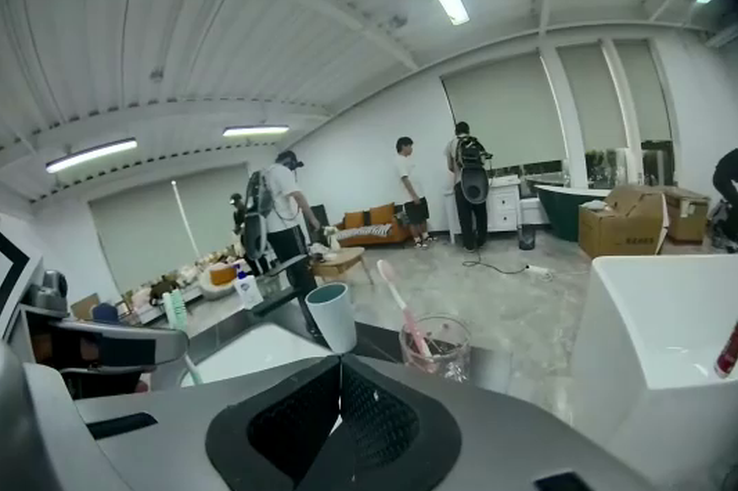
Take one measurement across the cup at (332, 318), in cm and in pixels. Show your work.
True span: about 6.9 cm
Endpoints: (316, 322), (354, 314)
Span in pixels = sqrt((354 - 316)^2 + (322 - 314)^2) = 39 px
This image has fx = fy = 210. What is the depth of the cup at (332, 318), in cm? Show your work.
Distance from the camera = focal length * true span / span in pixels = 210 * 6.9 / 39 = 37.2 cm
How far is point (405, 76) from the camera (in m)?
2.585
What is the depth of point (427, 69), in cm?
250.7
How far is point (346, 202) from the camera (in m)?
4.412
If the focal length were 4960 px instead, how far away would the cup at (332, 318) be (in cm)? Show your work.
Distance from the camera = focal length * true span / span in pixels = 4960 * 6.9 / 39 = 877.5 cm
